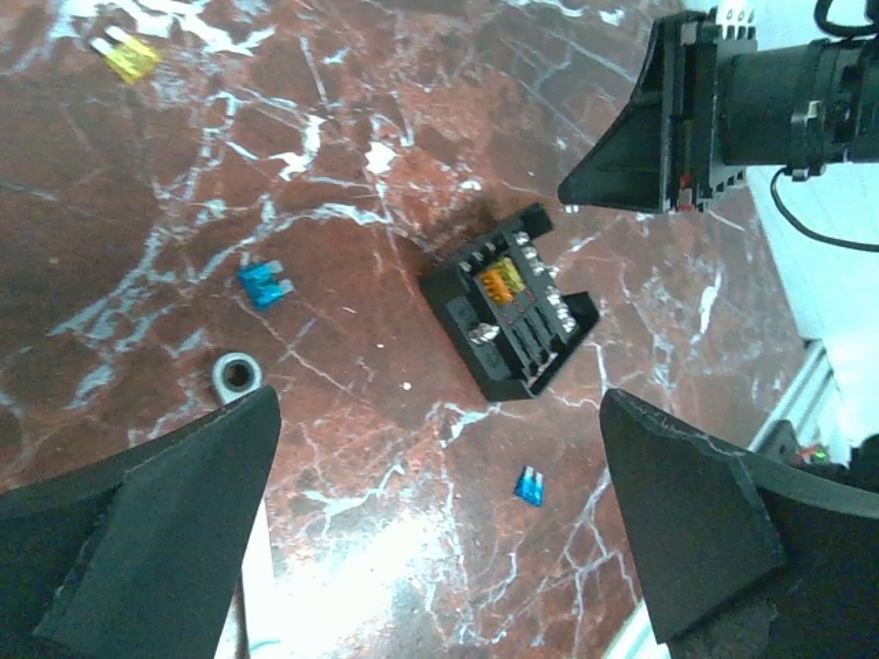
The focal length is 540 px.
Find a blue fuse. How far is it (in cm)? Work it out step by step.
Location: (529, 488)
Opposite edges: (529, 467), (529, 503)
Size in pixels = 503 - 467 = 36 px
Real size ≈ 2.0 cm
Depth = focal length × real size / size in pixels = 540 × 2.0 / 36 = 30.0 cm
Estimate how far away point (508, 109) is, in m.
0.365
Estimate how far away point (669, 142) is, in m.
0.279
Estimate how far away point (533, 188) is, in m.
0.366
